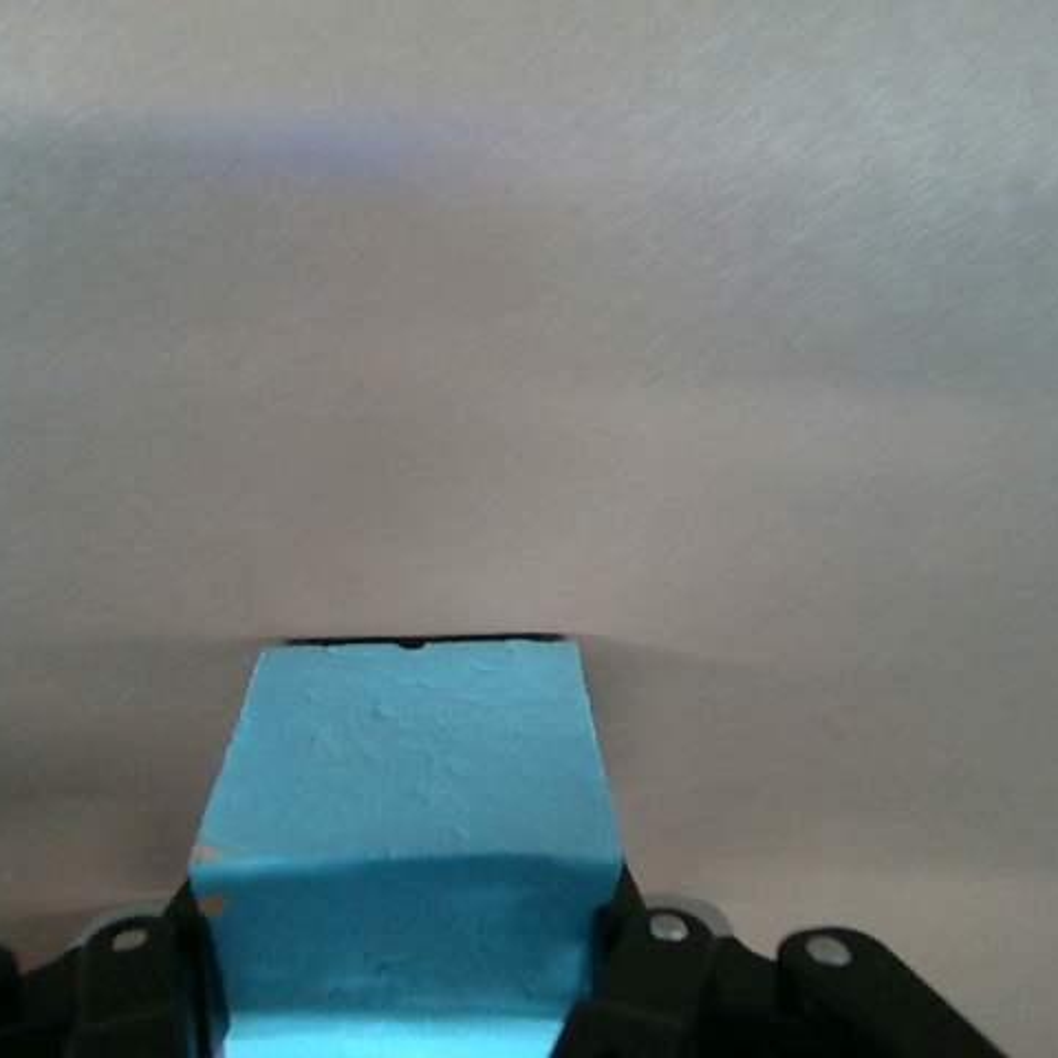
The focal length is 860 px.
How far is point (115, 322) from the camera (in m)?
0.148
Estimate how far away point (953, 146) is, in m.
0.138
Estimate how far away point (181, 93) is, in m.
0.135
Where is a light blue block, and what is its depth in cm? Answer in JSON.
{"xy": [408, 858], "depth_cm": 11.8}
